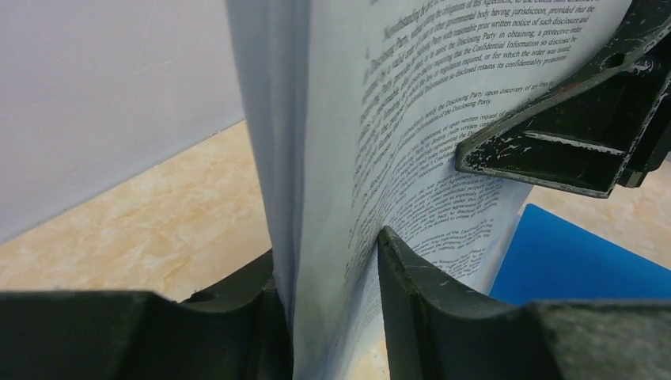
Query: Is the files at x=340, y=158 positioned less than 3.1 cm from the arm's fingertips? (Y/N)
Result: N
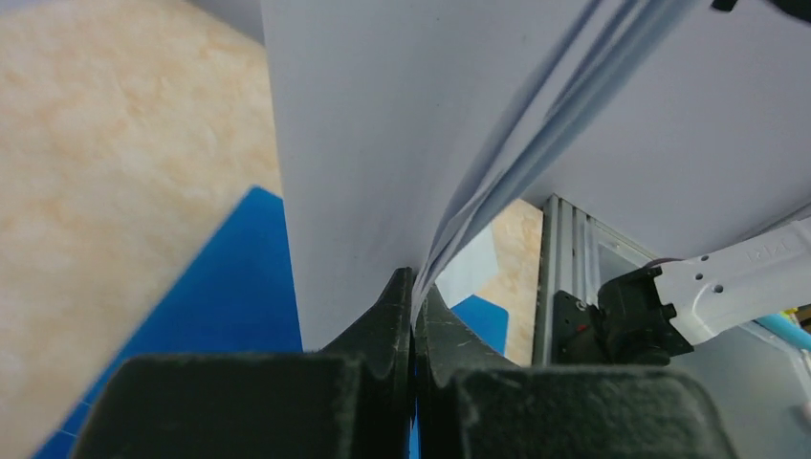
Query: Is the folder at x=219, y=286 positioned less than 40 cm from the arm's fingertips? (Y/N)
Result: Y
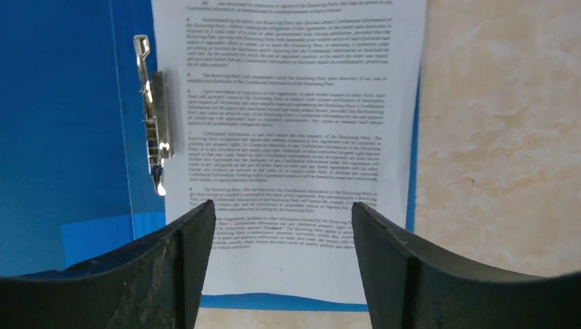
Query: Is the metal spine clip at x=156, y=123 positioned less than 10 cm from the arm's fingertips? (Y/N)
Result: N
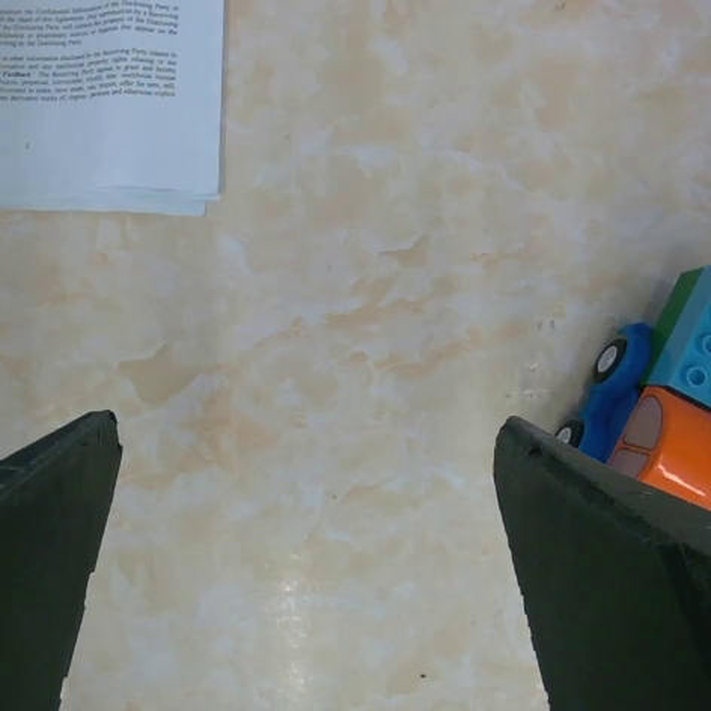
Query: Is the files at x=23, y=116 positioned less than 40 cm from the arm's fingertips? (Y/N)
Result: Y
